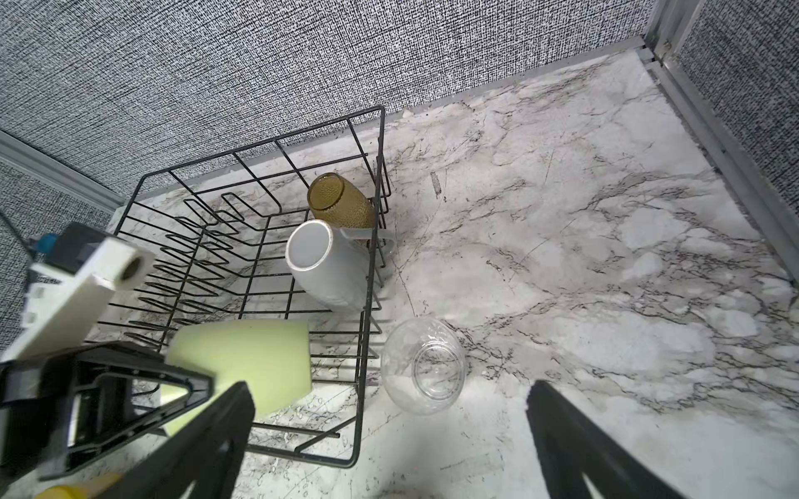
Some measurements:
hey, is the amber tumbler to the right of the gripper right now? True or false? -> False.
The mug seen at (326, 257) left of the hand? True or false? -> True.
